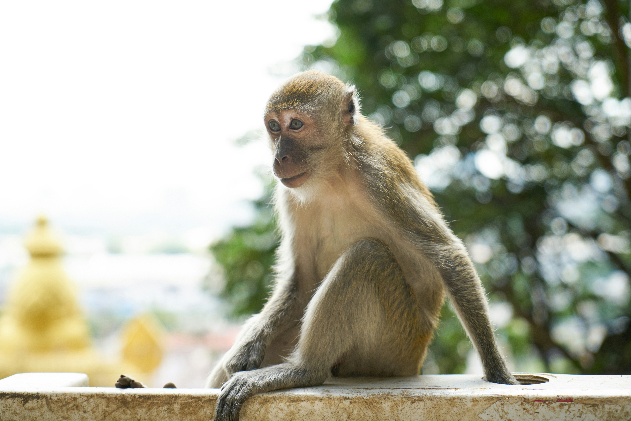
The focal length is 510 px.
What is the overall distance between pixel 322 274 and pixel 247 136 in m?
4.05

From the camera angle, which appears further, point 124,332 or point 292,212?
point 124,332

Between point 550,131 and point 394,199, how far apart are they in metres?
5.38

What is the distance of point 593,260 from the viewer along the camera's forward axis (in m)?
7.90

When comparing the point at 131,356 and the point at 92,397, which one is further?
the point at 131,356

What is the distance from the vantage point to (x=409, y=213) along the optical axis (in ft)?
9.22

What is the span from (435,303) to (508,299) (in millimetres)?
5394

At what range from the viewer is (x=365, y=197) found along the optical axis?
2.88m

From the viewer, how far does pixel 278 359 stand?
10.6 feet

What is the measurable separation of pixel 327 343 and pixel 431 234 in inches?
32.0

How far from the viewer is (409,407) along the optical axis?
2.37 meters

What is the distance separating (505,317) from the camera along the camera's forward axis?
8.52 meters

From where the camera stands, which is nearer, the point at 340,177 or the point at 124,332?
the point at 340,177

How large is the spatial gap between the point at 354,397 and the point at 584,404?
1.02 metres

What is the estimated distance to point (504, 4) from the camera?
20.8 ft

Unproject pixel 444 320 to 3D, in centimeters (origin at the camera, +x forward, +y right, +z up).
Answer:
(688, 173, -148)

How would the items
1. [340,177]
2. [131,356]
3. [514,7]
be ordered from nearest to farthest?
[340,177] → [514,7] → [131,356]

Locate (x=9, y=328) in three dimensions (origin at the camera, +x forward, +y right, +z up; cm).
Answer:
(838, -501, -193)

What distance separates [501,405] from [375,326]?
2.29ft

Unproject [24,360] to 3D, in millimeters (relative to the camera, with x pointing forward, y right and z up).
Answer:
(8133, -4634, -2390)

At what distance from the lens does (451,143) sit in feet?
23.0

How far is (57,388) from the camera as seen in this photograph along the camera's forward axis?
255cm

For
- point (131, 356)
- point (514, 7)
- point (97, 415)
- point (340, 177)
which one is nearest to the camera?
point (97, 415)
